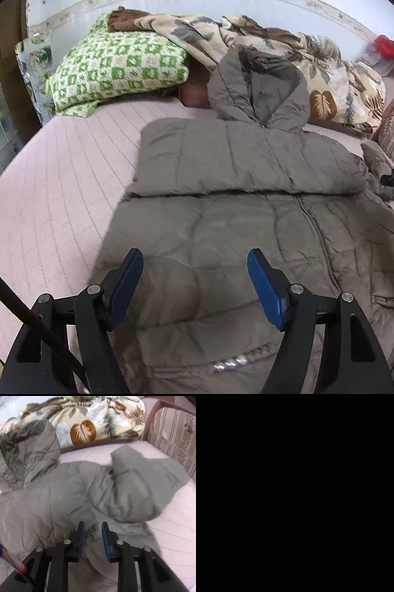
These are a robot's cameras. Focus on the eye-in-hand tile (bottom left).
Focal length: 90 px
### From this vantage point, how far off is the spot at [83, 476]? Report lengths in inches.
Depth: 8.7 inches.

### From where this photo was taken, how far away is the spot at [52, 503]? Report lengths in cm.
Around 17.2 centimeters.

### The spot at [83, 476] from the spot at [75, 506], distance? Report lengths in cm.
8.5 centimeters or so.

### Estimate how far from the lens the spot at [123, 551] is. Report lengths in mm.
That's 61 millimeters.

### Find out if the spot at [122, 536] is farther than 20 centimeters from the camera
No.

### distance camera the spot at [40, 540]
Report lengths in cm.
Its depth is about 13.2 centimeters.

